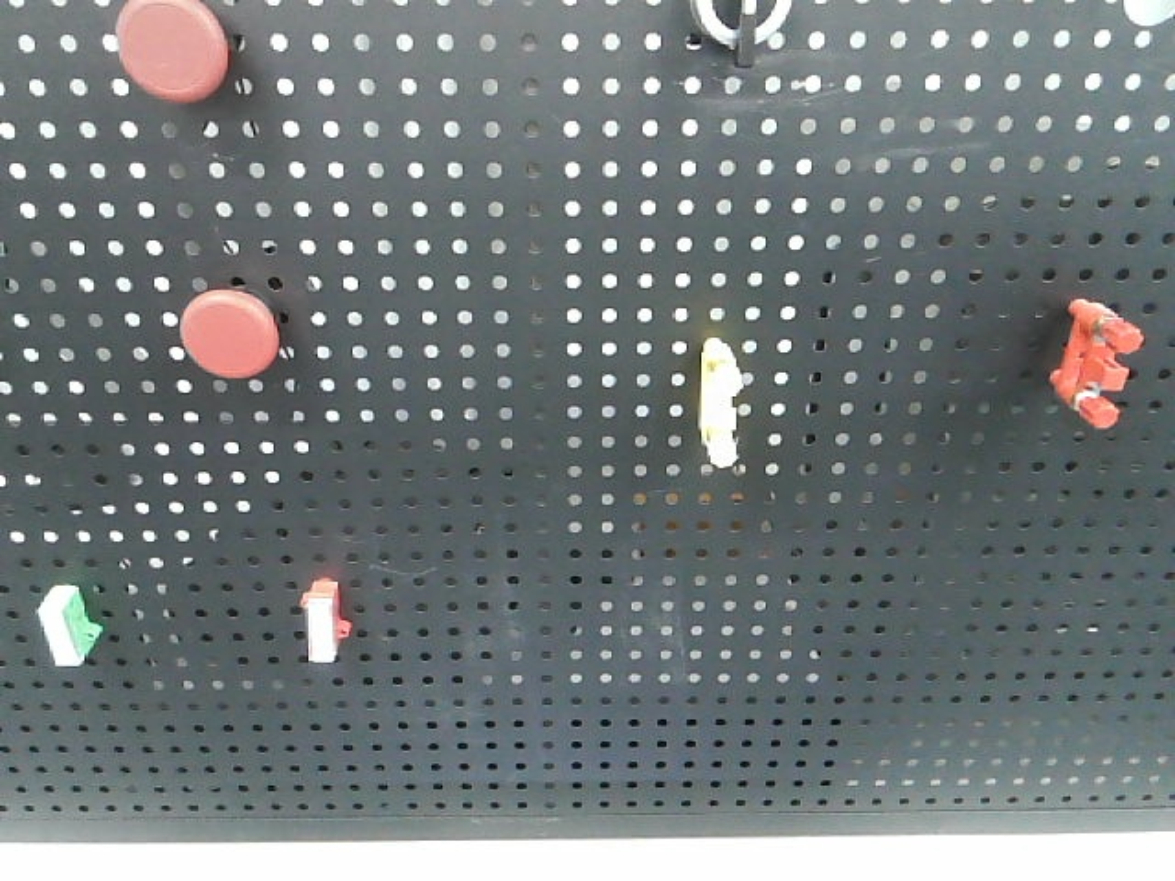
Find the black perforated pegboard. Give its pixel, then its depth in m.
(421, 419), 0.416 m
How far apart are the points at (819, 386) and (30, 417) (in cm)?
36.0
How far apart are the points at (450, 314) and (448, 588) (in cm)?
14.6
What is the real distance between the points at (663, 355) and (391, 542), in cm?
16.3
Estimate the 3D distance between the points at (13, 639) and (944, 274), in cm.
49.2
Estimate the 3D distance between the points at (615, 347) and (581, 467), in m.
0.06
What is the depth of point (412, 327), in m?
0.40
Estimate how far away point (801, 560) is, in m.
0.45
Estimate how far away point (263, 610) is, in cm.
46.3
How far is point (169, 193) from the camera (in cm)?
37.1
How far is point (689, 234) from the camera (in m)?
0.38
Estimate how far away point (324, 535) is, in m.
0.44
